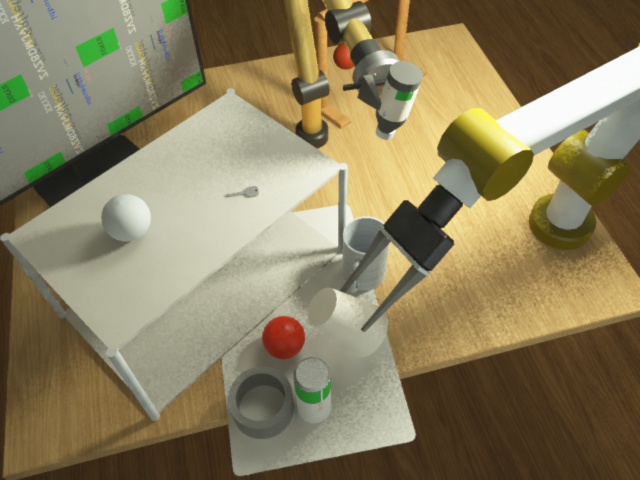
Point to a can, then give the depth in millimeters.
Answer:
(313, 389), 833 millimeters

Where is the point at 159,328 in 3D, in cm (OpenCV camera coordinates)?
(-27.7, 15.3, 103.6)

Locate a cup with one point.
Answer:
(347, 321)

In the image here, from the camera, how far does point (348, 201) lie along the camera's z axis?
1.209 m

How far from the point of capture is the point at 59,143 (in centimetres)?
113.2

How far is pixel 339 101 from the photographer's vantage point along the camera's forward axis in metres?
1.388

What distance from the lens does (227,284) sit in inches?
42.78

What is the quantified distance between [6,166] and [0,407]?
0.992 metres

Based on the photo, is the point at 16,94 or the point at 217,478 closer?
the point at 16,94

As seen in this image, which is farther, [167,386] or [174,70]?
[174,70]

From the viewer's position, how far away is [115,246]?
2.826 feet

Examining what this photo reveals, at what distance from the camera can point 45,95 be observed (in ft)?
3.456

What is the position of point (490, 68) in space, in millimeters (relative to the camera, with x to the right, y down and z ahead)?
(412, -414, 1449)

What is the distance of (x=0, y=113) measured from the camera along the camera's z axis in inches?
39.87

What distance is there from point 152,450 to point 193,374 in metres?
0.825

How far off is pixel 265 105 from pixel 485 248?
60.1 centimetres

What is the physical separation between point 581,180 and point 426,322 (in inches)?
13.82

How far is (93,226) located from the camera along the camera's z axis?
884 mm

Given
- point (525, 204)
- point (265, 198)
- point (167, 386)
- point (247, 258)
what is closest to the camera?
point (265, 198)
